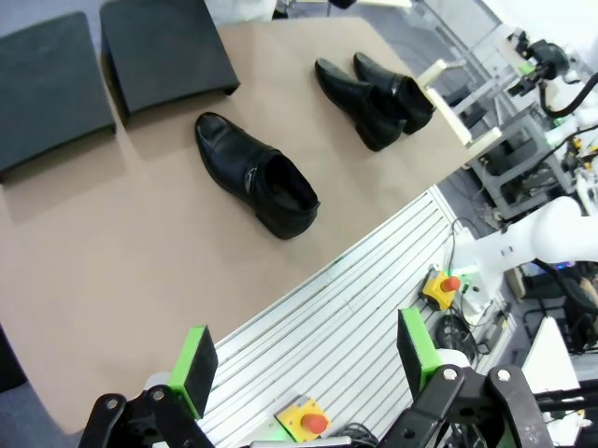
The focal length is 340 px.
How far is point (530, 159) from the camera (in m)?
2.018
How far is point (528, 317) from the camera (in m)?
2.282
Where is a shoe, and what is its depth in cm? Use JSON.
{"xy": [252, 170], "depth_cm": 50.8}
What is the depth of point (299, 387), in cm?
63.9
